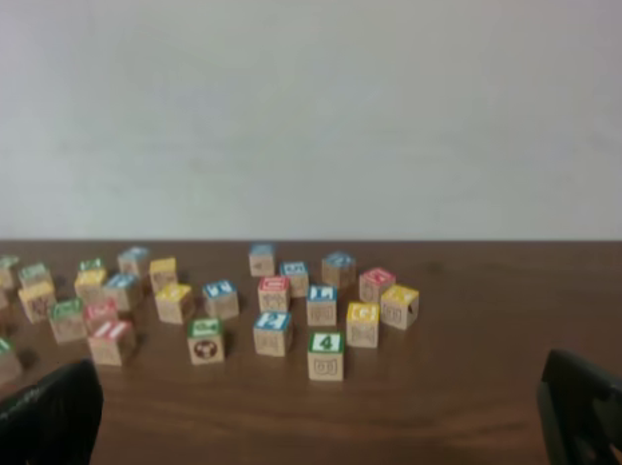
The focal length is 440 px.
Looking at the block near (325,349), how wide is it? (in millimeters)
roughly 30 mm
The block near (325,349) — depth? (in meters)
Depth: 0.373 m.
